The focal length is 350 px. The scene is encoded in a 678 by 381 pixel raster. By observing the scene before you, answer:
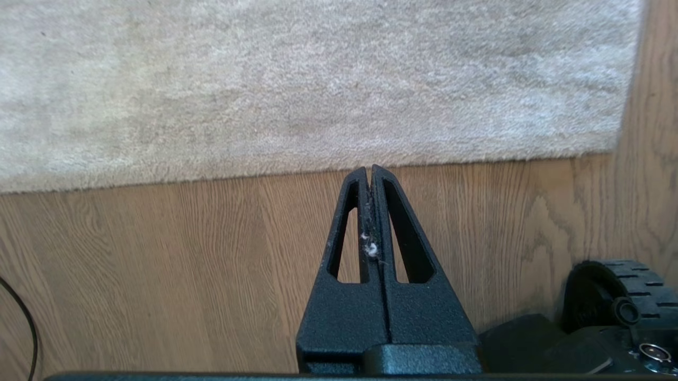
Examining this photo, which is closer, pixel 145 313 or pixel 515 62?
pixel 515 62

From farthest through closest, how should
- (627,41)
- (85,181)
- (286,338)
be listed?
(286,338) → (85,181) → (627,41)

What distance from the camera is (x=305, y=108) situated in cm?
45.2

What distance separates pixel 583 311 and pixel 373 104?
397mm

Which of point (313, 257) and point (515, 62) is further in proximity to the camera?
point (313, 257)

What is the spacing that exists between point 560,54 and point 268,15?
0.360m

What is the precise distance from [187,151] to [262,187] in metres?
0.114

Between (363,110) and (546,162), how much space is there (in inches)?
10.28

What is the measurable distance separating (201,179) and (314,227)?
17.8 cm

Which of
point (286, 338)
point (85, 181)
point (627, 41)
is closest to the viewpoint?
point (627, 41)

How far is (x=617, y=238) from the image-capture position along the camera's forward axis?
1.615 ft

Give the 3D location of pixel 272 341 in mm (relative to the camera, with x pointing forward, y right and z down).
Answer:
(585, -115, 248)

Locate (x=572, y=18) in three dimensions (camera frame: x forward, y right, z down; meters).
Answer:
(0.403, 0.276, -0.212)

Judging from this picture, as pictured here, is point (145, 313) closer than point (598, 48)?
No

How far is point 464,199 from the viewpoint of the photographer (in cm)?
48.9

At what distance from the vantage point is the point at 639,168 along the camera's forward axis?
46.0cm

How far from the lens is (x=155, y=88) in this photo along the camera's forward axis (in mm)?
454

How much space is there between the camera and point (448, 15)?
409mm

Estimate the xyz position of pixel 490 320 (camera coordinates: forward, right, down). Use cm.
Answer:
(54.9, 24.2, 20.0)

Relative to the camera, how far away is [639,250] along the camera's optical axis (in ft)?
1.625

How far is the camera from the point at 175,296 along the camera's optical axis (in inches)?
22.40

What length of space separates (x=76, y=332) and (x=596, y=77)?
88.8cm

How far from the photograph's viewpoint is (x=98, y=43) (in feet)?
1.443
